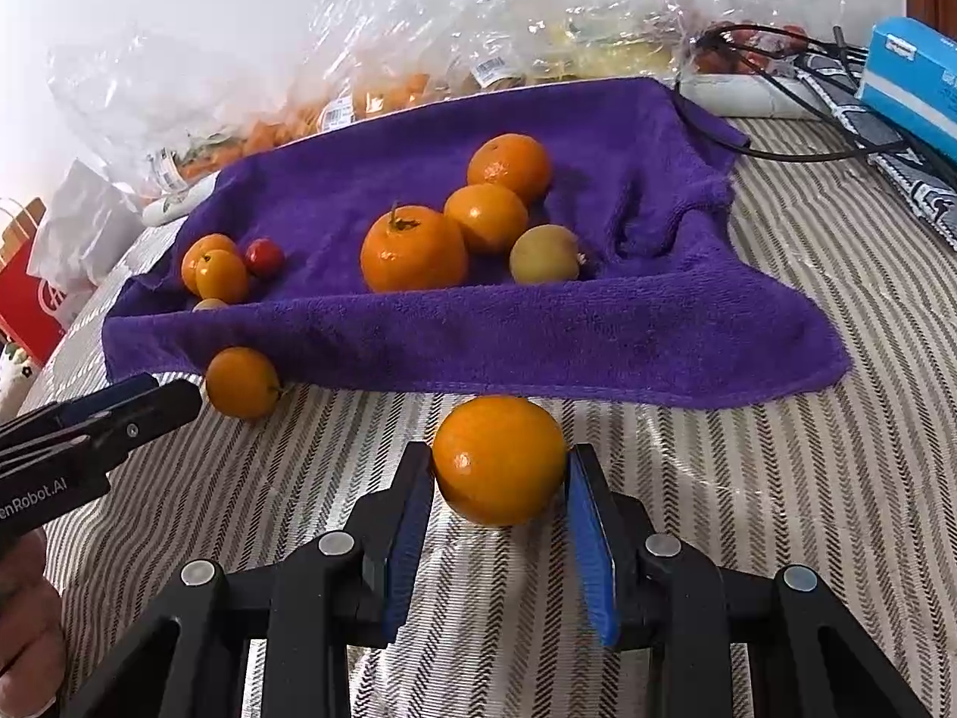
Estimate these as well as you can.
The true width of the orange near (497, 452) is 3.2 centimeters.
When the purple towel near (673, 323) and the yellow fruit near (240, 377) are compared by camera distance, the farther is the yellow fruit.
